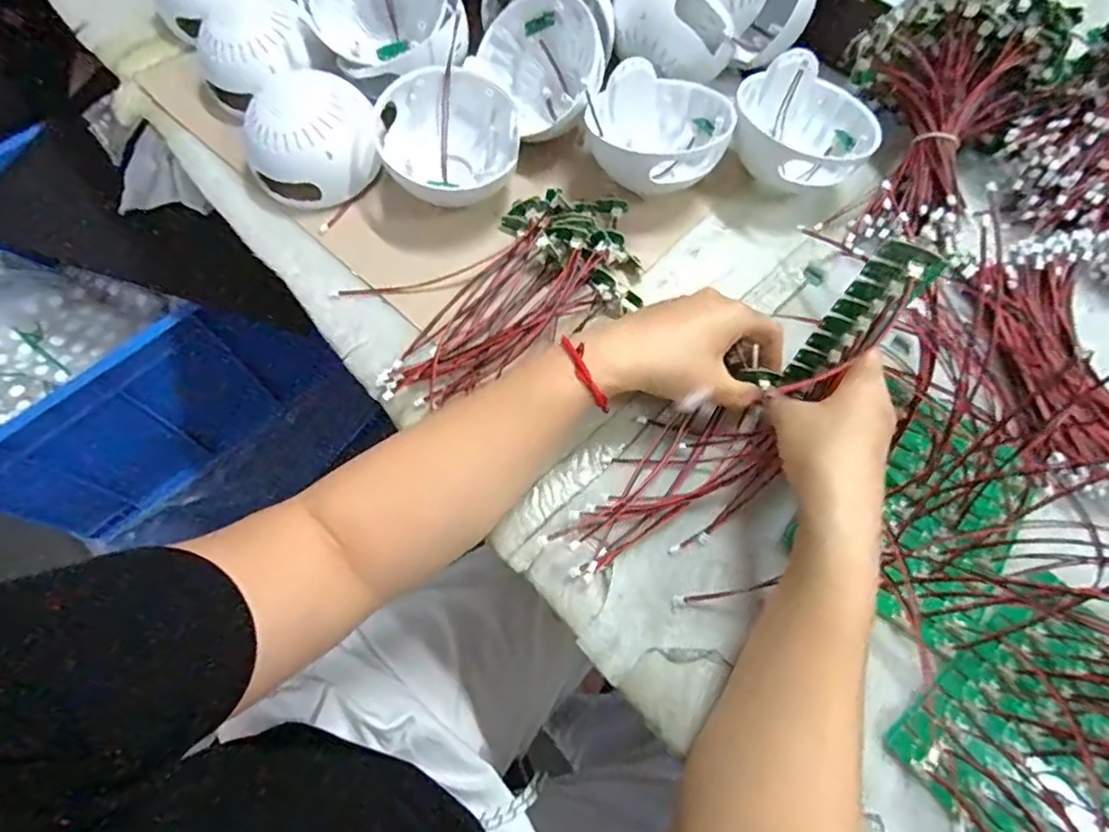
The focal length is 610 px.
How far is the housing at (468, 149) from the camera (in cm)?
49.2
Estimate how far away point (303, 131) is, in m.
0.462
